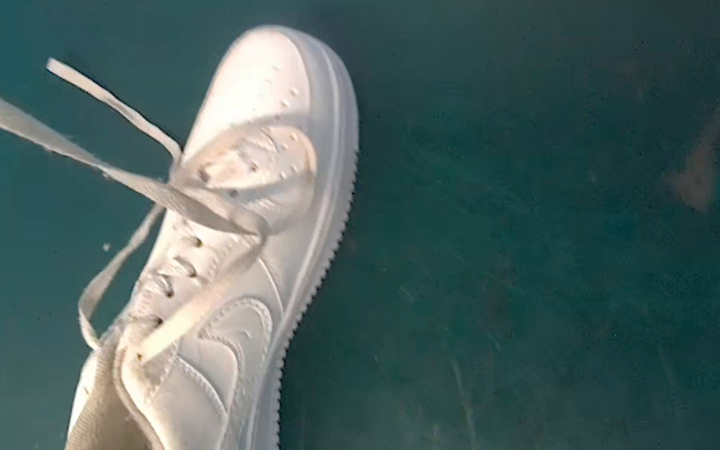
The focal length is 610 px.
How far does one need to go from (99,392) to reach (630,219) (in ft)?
0.728

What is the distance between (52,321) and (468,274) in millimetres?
266

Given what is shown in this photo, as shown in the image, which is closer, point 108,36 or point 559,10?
point 559,10

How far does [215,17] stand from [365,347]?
8.50 inches

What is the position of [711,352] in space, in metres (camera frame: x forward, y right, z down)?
(0.272, 0.117, 0.042)

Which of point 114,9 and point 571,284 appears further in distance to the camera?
point 114,9

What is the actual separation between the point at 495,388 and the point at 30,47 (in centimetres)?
41.2

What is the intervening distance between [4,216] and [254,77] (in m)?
0.261

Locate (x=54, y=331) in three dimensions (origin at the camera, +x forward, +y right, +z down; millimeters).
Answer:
(381, -205, 69)

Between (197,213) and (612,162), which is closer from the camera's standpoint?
(197,213)

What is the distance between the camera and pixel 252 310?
0.267 m

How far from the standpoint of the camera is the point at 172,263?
25.2 cm

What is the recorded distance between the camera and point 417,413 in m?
0.297

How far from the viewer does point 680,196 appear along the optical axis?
0.285m

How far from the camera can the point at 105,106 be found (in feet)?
1.331

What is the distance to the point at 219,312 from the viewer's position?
0.836 ft

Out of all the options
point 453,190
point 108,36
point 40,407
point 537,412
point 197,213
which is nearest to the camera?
point 197,213

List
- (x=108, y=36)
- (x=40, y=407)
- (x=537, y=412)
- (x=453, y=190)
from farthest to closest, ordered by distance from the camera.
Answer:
1. (x=108, y=36)
2. (x=40, y=407)
3. (x=453, y=190)
4. (x=537, y=412)

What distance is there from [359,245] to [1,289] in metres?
0.276

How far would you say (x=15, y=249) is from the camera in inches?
16.19

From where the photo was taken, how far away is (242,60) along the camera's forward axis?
30.5 cm

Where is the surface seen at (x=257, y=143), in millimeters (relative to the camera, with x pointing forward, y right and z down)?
(275, -47, -35)

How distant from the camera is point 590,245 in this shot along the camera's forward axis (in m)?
0.291
